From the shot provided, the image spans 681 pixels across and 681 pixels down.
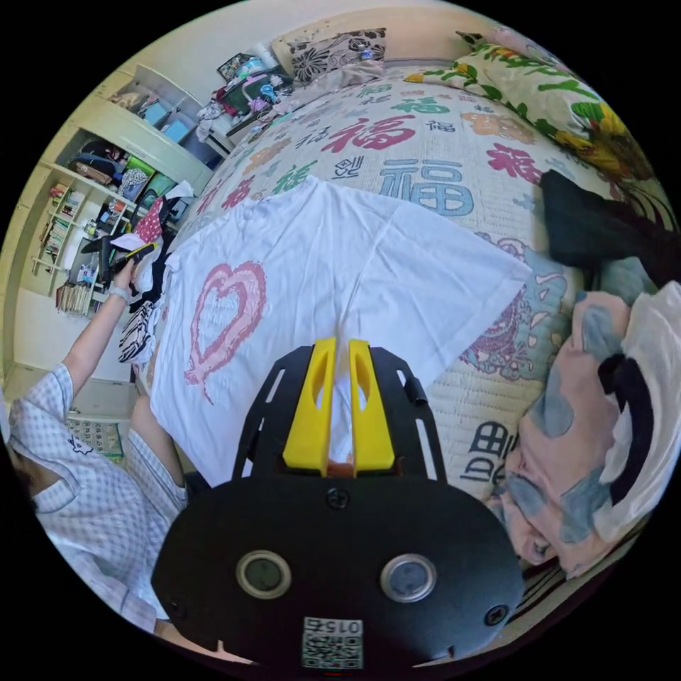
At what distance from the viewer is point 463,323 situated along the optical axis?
16.6cm

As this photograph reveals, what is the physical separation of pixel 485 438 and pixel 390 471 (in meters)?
0.155

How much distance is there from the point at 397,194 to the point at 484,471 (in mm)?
338

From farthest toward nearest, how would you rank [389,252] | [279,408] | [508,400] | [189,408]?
[189,408]
[389,252]
[508,400]
[279,408]

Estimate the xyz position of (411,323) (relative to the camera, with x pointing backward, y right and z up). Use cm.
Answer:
(-18.6, 7.2, 2.0)

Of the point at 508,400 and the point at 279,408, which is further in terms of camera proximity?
the point at 508,400

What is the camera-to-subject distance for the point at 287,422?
0.230ft

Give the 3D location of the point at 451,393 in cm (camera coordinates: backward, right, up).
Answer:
(-16.2, 10.4, -4.5)

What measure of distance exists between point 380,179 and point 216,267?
1.129 ft

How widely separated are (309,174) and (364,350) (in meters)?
0.350

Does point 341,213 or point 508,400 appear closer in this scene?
point 508,400

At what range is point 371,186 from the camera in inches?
9.16

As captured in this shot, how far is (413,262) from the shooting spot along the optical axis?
19.4 centimetres

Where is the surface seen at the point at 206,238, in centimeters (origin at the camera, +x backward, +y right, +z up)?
(-40.7, -34.4, 27.3)

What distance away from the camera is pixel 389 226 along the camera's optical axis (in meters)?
0.211

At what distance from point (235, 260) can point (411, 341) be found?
0.329 meters

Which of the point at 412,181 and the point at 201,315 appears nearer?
the point at 412,181

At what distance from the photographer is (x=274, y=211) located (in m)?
0.296

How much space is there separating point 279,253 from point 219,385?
0.226 meters

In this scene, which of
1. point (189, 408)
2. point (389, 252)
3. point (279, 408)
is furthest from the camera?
point (189, 408)

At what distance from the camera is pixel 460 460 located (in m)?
0.147

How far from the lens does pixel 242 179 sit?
1.392 ft

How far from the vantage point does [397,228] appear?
0.207 meters
